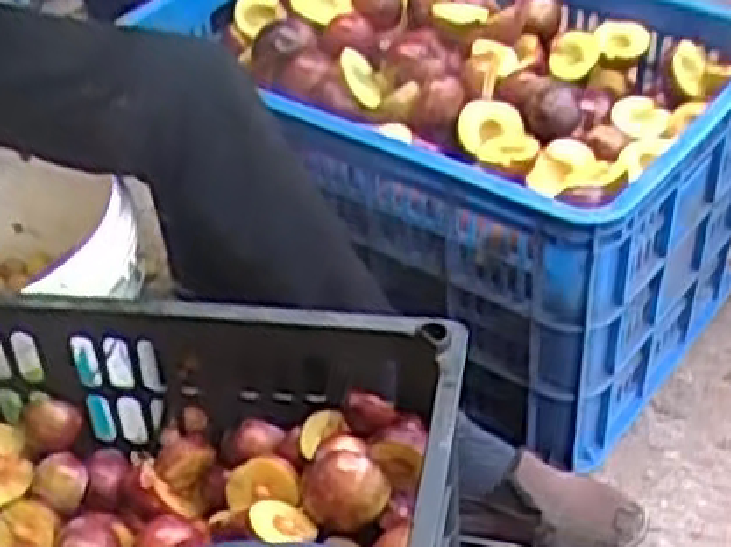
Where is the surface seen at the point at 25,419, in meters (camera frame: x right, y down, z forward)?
(-0.261, 0.113, 0.934)

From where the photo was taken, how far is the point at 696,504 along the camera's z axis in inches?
40.64

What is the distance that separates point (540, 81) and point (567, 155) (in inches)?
4.08

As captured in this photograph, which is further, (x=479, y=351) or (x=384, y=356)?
(x=479, y=351)

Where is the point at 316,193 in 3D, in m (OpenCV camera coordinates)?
(-0.043, -0.070, 1.064)

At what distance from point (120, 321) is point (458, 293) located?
0.302 m

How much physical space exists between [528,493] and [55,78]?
52.0cm

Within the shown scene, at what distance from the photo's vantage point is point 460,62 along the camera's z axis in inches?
45.16

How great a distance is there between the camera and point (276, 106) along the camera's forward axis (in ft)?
3.388

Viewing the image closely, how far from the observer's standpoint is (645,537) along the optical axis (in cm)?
99.9

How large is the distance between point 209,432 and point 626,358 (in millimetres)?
372

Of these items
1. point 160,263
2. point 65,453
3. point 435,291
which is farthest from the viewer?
point 160,263

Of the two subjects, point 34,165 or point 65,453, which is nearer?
point 65,453

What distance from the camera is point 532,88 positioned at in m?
1.095

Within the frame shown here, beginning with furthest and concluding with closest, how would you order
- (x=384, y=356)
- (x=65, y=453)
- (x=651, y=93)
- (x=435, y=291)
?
1. (x=651, y=93)
2. (x=435, y=291)
3. (x=65, y=453)
4. (x=384, y=356)

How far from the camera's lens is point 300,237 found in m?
1.083

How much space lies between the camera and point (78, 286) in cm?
104.5

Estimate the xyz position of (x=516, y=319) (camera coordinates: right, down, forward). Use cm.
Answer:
(12.9, 4.0, 101.4)

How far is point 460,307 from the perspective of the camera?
104.8cm

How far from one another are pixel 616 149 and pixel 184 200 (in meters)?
0.389

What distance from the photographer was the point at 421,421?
846 mm

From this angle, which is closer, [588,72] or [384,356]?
[384,356]

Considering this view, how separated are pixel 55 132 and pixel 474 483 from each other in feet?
1.537
